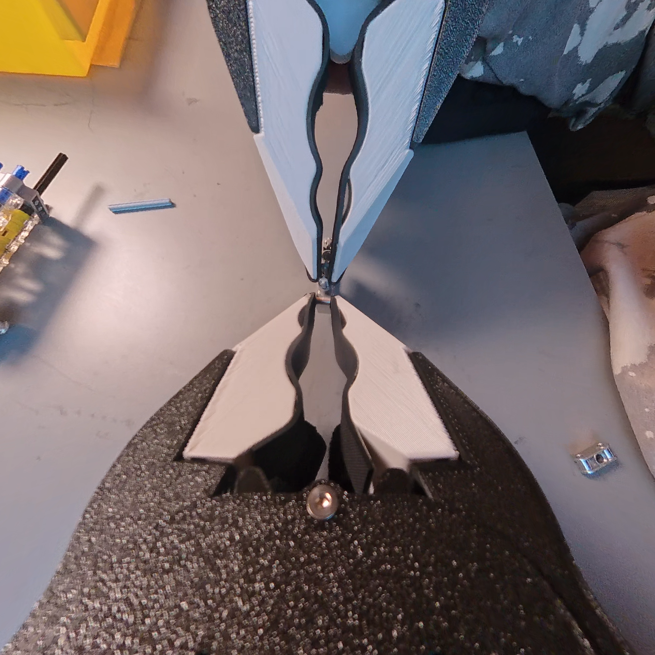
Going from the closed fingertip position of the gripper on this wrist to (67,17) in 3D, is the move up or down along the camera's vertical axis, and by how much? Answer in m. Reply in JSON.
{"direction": "up", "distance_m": 0.186}

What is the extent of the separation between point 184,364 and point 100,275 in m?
0.08

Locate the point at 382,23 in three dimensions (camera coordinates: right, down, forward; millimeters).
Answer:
(18, -99, 90)

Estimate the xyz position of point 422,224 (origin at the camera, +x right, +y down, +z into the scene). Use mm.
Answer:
(71, -77, 205)

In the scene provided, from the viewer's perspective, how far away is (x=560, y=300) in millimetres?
193

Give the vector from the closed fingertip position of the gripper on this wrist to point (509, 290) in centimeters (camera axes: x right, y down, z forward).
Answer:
(12.7, -1.1, 4.0)

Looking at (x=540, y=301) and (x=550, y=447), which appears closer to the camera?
(x=550, y=447)

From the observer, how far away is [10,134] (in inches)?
7.83

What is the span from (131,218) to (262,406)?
187 mm

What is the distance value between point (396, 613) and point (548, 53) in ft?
1.01

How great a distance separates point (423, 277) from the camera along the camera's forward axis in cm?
19.1

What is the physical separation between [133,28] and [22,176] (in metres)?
0.20

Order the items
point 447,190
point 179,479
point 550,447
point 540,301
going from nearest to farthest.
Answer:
point 179,479, point 550,447, point 540,301, point 447,190

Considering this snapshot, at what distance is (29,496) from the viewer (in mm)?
136

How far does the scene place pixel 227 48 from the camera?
0.309ft

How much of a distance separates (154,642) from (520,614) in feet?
0.17

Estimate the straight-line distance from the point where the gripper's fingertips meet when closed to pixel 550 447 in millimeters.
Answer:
157

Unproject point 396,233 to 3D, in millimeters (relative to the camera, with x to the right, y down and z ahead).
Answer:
(51, -69, 200)

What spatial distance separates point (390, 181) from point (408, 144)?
0.01 metres

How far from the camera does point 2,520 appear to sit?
13.3 centimetres

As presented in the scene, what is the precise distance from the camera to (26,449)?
0.467 ft

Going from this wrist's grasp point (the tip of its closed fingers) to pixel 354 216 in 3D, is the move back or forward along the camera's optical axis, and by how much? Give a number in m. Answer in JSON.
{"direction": "back", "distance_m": 0.034}

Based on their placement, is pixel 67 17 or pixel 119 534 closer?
pixel 119 534

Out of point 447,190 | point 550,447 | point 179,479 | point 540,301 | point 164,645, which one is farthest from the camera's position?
point 447,190

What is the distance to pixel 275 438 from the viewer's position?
67 mm

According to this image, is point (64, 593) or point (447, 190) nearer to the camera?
point (64, 593)

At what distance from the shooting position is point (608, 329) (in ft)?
0.62
